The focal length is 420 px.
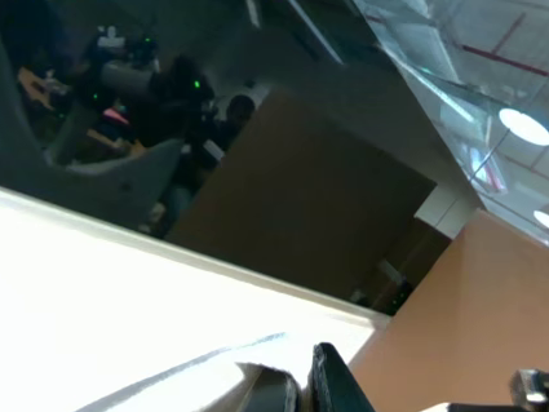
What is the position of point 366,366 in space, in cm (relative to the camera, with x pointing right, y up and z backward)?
(24.0, -41.8, -106.8)

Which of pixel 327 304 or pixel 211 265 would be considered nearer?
pixel 211 265

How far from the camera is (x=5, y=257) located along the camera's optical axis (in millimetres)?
466

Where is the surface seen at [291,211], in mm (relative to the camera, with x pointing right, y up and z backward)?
(35, -11, -845)

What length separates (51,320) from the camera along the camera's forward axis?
532 millimetres

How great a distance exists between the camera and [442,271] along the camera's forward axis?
1.032 m

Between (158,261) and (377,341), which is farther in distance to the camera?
(377,341)

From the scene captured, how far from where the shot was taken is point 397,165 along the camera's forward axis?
969 mm

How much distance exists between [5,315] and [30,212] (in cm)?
12.6

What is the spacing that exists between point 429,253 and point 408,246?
0.257 feet

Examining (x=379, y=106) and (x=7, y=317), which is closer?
(x=7, y=317)

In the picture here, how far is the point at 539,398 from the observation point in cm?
45.5

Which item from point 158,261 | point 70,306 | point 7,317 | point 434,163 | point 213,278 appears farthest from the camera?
point 434,163

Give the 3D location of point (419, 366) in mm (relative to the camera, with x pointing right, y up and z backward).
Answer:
(350, -387, -978)

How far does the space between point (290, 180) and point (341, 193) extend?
14.8 centimetres

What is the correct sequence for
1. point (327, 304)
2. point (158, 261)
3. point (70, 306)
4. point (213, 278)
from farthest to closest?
point (327, 304) > point (213, 278) > point (158, 261) > point (70, 306)

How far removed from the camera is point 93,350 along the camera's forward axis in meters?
0.591

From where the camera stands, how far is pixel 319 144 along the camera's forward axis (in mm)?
815

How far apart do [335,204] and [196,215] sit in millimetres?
317

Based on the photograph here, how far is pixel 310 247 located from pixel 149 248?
1.362 ft

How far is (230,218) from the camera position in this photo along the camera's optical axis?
2.539 feet

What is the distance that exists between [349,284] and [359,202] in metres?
0.234

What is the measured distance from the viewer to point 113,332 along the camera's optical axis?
1.960 feet
